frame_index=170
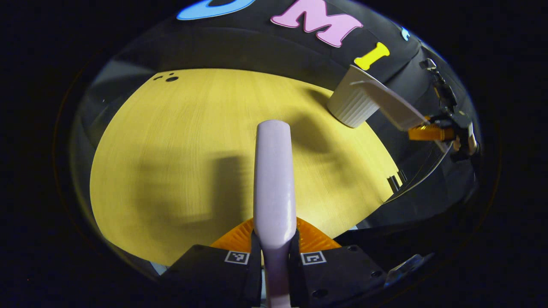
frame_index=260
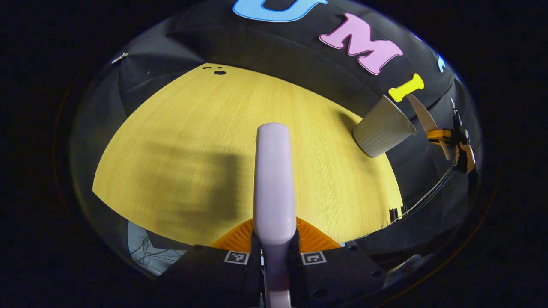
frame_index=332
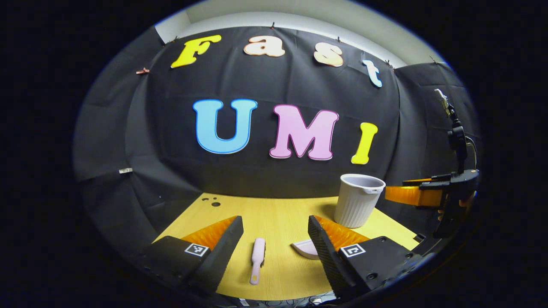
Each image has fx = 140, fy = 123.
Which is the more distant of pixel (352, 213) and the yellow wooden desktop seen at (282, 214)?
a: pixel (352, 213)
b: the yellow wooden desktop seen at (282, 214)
b
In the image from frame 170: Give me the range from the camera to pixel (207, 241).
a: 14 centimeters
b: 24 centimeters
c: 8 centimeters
a
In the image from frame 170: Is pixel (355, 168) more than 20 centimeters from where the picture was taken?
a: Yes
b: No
a
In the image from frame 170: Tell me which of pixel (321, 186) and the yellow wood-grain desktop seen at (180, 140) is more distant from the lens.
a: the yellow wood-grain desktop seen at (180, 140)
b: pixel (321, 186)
b
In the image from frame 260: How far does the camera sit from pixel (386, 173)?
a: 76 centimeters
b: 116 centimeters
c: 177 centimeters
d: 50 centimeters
d
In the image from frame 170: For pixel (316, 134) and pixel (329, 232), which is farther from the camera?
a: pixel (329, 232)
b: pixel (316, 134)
b
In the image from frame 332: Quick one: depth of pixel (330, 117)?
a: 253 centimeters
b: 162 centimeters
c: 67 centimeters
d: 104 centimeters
c
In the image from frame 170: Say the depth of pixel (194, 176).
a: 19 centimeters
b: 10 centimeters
a
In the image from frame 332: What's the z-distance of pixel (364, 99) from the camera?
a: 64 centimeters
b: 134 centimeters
a
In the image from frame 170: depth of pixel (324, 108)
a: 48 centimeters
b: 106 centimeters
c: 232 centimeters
a
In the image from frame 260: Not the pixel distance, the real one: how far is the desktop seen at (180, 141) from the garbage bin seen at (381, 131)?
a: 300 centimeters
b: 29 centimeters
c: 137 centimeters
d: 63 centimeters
d
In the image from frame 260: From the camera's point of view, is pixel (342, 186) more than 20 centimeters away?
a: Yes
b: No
a
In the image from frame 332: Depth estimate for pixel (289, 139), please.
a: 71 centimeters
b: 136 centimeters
a
